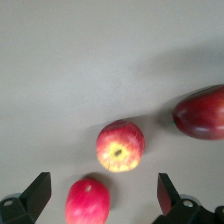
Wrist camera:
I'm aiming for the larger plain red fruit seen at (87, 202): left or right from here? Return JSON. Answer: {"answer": "left"}
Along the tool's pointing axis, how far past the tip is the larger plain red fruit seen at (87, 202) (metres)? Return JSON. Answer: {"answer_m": 0.098}
